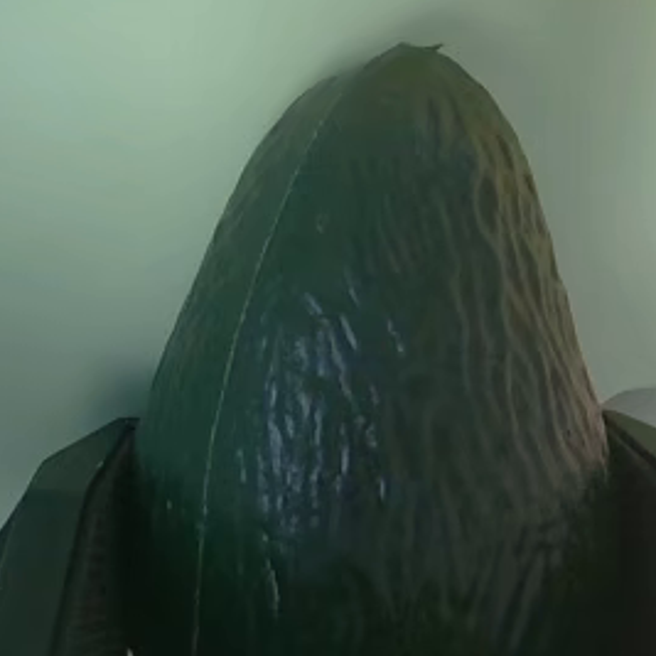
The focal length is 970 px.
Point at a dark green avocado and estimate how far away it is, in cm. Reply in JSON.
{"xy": [377, 605], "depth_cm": 9.2}
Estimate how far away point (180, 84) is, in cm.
12.7
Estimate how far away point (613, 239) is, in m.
0.15
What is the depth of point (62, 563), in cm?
9.3
